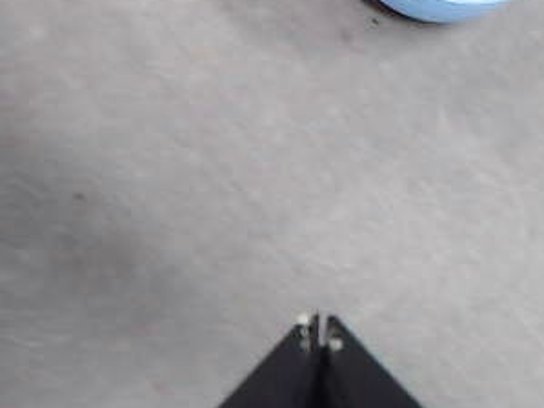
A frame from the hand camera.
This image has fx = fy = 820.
The distance between the lens and the surface at (x=211, y=50) is 0.507 metres.
The estimated depth of the surface at (x=359, y=397) from the camera is 0.102 metres.
The vector from the surface at (x=211, y=50) to the surface at (x=446, y=346) has a length of 0.225 metres.
The depth at the surface at (x=117, y=407) is 0.416 metres.
Measured from the camera, the surface at (x=350, y=40) is 0.524 metres away.
The picture puts the surface at (x=197, y=303) at a depth of 0.442 metres.
